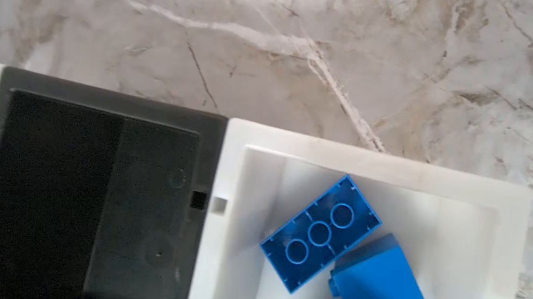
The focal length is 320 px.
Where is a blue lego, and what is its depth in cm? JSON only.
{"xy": [337, 219], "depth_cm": 17.5}
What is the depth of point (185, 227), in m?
0.133
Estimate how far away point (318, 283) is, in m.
0.193
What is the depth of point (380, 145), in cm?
19.9
